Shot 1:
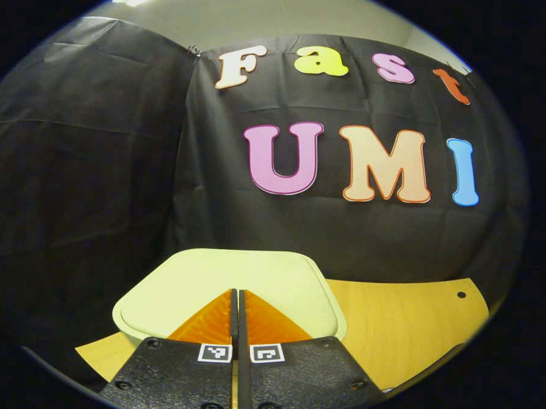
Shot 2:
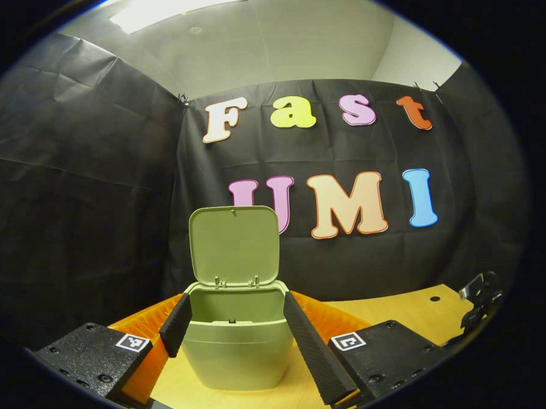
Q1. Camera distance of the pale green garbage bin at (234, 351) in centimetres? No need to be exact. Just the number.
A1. 21

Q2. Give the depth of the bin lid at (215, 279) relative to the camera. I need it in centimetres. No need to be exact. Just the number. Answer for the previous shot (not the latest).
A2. 18

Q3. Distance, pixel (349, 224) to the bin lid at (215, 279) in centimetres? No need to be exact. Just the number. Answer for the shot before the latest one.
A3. 55

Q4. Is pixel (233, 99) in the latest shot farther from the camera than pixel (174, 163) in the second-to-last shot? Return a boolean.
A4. true

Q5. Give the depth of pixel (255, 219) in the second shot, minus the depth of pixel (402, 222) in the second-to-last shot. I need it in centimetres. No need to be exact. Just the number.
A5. -19

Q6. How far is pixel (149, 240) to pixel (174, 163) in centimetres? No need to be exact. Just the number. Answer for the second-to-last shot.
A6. 40

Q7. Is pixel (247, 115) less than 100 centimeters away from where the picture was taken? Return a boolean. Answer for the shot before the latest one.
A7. true

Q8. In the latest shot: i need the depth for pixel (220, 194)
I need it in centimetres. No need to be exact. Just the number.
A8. 89

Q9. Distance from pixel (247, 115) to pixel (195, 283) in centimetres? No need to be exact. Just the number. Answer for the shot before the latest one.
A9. 73

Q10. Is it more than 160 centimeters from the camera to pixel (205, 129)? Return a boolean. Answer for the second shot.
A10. false

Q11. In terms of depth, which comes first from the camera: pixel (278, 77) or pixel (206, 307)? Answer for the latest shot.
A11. pixel (206, 307)

